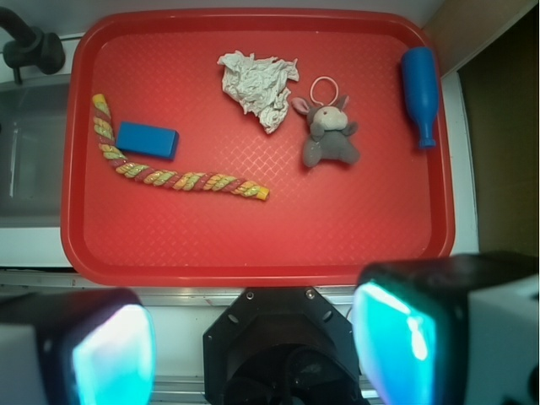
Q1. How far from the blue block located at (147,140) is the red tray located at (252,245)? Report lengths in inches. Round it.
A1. 6

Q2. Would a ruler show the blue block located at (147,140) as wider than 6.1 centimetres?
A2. No.

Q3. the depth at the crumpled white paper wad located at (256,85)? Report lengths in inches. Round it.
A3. 11

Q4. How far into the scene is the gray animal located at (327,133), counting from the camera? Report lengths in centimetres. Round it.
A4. 27

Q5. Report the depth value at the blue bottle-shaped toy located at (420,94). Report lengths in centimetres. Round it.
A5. 27

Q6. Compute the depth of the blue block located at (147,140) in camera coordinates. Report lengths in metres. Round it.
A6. 0.28

